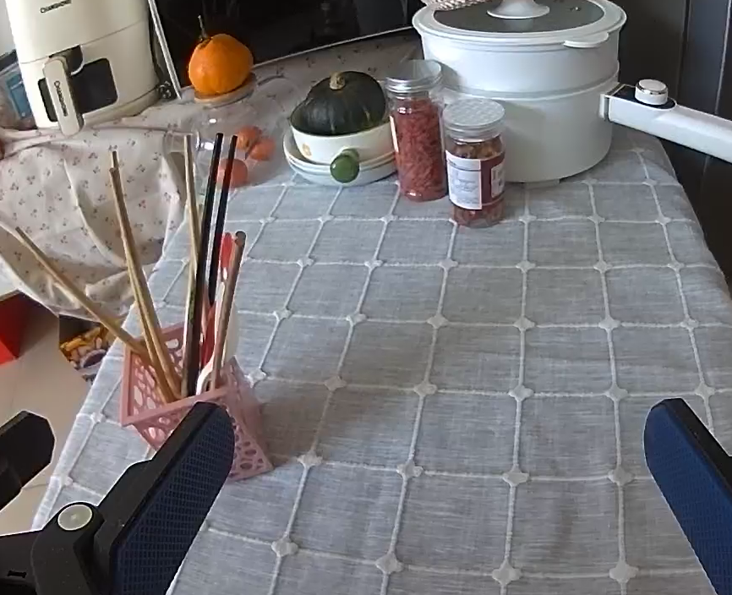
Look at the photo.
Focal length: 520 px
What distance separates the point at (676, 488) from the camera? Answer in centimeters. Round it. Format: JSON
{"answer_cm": 9}
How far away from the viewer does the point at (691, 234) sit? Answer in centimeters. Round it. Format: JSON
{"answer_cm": 44}
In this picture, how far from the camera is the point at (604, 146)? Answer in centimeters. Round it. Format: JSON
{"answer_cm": 53}
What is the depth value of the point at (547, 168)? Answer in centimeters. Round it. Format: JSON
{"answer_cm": 52}
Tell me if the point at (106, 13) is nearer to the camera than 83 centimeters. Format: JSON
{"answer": true}
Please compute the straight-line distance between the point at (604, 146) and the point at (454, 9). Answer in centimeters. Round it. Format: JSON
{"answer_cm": 23}
